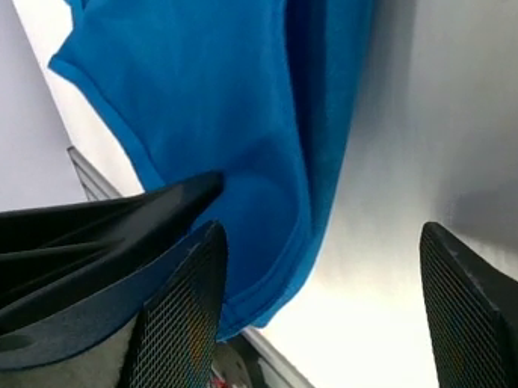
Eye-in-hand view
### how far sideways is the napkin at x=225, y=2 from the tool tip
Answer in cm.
2.9 centimeters left

